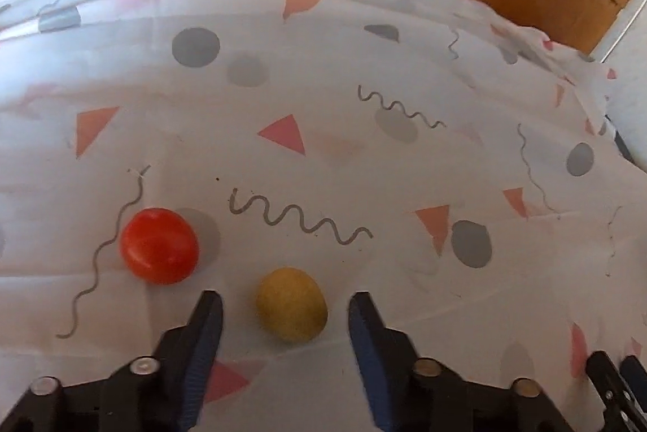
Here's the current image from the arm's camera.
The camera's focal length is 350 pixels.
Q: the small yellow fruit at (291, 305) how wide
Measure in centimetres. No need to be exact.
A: 3
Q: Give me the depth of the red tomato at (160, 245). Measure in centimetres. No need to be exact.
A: 12
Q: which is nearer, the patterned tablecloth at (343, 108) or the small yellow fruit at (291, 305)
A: small yellow fruit
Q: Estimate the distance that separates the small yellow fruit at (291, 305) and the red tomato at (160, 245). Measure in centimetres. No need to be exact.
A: 5
